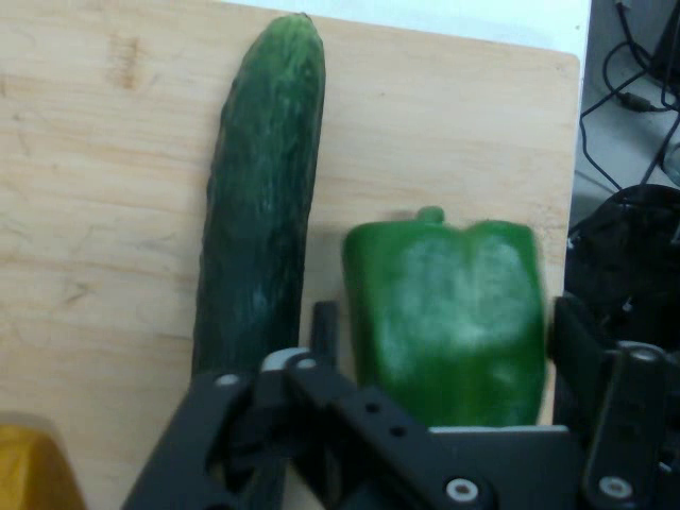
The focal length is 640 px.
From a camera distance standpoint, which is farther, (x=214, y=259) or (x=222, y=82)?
(x=222, y=82)

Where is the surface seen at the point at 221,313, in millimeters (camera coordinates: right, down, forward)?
(-42, 21, 225)

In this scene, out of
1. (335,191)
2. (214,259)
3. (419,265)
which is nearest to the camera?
(419,265)

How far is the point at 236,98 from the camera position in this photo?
0.802ft

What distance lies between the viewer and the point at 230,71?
278 mm

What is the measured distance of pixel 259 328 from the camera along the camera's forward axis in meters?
0.223

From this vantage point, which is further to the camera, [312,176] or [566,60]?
[566,60]

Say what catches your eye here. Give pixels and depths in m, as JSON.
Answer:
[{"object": "green pepper", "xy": [446, 320], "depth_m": 0.183}, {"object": "cucumber", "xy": [260, 201], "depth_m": 0.233}]

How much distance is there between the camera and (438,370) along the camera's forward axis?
7.00 inches

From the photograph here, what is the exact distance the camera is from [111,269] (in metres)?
0.260

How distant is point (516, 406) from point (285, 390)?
0.074m

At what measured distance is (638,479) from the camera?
95 mm

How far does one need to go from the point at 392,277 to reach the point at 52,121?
0.169 m

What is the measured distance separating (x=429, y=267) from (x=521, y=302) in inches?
1.12

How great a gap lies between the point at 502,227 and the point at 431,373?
0.052 m

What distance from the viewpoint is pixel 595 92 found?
1.095m

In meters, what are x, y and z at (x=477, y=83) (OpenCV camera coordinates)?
(0.060, -0.075, 0.284)

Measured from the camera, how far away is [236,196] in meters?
0.233
